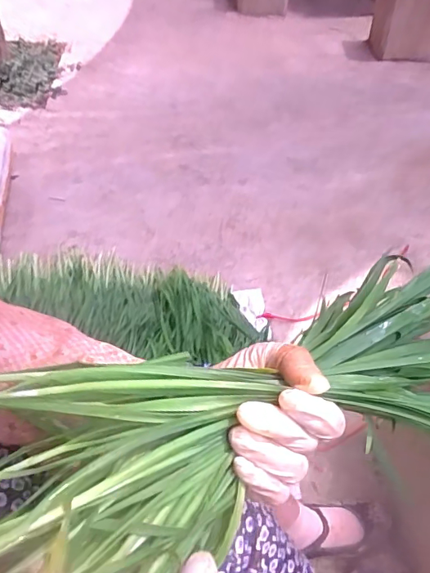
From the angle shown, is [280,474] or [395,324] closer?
[280,474]

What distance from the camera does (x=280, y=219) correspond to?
61.79 inches

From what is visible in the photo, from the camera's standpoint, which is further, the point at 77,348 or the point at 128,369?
the point at 77,348

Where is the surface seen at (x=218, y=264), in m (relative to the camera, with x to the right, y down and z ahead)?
(0.011, -0.051, 1.311)

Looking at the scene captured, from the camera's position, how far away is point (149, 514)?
0.812 feet

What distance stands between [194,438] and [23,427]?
13.8 cm

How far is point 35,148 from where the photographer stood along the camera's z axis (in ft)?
5.66

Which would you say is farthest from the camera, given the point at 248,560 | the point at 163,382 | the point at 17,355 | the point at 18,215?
the point at 18,215

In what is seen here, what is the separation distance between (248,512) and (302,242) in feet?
3.65

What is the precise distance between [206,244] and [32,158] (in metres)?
0.70

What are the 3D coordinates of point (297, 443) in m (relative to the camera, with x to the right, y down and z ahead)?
(0.049, 0.093, 0.276)

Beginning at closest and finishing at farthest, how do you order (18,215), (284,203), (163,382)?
(163,382), (18,215), (284,203)

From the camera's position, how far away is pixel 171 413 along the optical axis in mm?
267

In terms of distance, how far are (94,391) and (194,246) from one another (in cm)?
111.4

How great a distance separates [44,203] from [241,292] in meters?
0.68

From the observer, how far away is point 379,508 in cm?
73.9

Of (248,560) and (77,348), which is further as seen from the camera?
(248,560)

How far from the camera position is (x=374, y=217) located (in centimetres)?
155.6

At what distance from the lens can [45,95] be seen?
2.07 metres

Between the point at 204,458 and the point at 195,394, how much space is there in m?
0.04

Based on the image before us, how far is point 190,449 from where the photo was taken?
0.26 meters

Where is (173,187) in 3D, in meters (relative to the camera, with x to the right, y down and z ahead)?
(-0.126, -0.297, 1.580)

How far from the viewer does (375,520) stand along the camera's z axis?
72.2 centimetres
